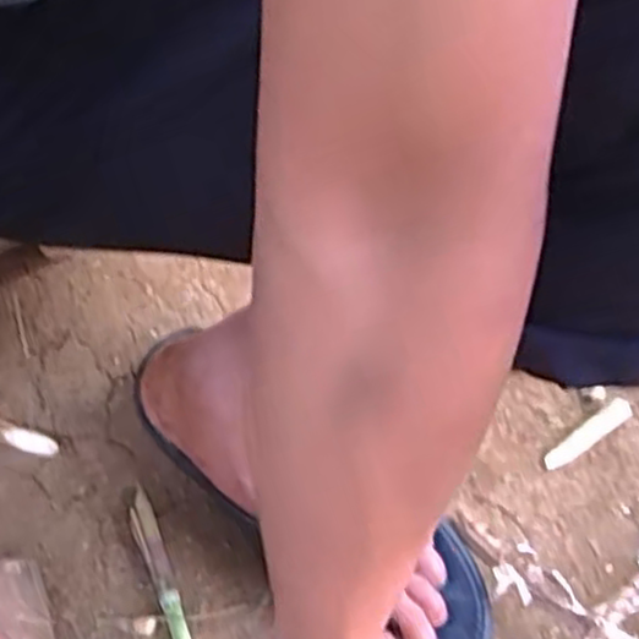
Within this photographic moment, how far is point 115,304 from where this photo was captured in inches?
24.92

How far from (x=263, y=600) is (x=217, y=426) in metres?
0.129

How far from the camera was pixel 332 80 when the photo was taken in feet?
0.705

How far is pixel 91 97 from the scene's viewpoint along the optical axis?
370 millimetres

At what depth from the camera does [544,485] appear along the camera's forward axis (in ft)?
1.974

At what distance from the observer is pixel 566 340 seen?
32.7 centimetres

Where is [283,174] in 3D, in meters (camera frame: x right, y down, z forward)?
(-0.011, -0.038, 0.246)

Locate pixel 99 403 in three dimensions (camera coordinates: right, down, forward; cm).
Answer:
(-15.0, 5.7, 58.8)

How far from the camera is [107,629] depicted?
530 millimetres

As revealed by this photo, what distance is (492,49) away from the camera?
0.676ft

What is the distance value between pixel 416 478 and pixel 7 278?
438 millimetres

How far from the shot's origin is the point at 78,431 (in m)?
0.580

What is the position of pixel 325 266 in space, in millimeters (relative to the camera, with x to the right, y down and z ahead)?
(0, -14, 259)

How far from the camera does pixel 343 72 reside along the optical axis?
21.1 cm
